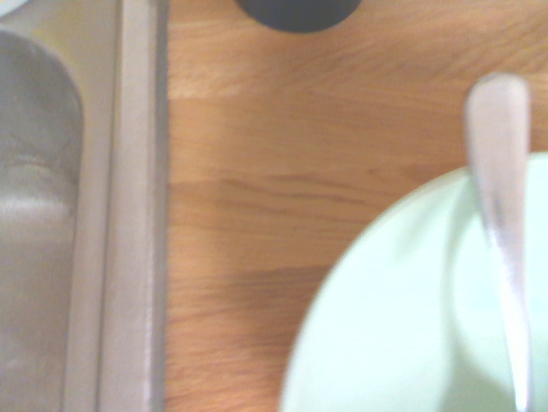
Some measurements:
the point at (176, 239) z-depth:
27.1 cm
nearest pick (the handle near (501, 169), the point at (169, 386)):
the handle near (501, 169)
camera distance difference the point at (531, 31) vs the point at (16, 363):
8.1 cm
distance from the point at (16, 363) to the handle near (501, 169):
21.8 cm
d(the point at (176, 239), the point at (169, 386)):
6.8 cm
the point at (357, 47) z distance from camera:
31.8 cm
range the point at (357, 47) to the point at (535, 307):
17.0 cm
